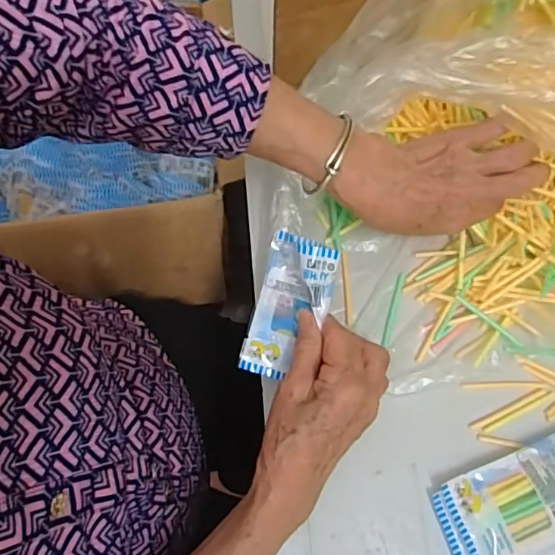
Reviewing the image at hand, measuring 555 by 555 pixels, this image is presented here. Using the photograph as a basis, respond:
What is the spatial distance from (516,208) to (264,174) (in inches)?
8.01

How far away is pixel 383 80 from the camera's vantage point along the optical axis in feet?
1.161

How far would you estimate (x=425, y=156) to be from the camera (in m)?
0.364

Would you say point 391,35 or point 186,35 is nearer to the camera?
point 186,35

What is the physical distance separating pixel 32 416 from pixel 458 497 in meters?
0.276

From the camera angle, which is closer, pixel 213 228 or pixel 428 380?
pixel 428 380

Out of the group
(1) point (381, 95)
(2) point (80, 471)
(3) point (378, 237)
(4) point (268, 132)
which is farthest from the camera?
(3) point (378, 237)

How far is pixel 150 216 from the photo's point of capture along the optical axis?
21.88 inches

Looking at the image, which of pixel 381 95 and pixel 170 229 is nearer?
pixel 381 95

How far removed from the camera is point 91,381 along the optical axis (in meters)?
0.313

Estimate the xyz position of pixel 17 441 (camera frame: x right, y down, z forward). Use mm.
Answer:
(-130, 82, 258)

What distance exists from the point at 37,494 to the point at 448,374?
279 mm

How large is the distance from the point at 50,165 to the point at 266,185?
0.367m

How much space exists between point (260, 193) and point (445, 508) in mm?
279

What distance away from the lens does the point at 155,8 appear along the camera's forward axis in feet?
1.022

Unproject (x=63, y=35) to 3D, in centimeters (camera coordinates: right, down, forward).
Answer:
(-11.2, -12.6, 28.4)

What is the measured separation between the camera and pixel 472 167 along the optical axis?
0.371m

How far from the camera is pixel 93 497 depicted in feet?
0.975

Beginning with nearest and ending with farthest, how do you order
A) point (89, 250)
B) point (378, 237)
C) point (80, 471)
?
point (80, 471), point (378, 237), point (89, 250)

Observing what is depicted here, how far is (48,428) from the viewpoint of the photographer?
0.909ft

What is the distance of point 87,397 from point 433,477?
243mm

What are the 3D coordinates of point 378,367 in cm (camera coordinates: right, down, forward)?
(7.1, 6.3, 35.6)

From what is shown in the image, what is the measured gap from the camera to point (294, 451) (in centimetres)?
31.1
